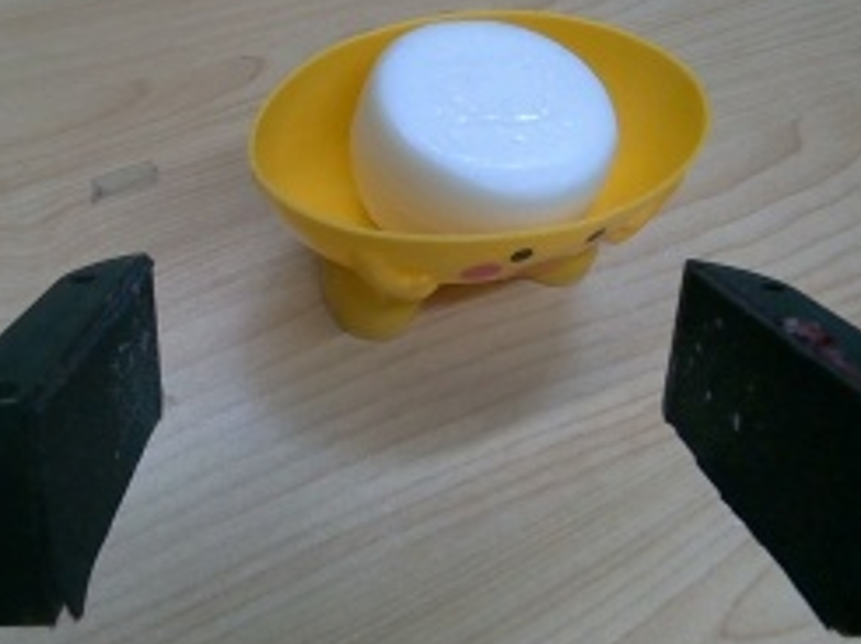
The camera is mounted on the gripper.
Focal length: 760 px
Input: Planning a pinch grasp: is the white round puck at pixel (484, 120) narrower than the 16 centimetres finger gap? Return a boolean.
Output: true
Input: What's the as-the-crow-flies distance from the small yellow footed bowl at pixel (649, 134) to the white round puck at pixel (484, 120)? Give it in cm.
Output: 6.1 centimetres
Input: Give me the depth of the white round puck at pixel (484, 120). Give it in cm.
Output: 18.1 centimetres
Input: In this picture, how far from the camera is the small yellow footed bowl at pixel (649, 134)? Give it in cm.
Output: 21.3 centimetres
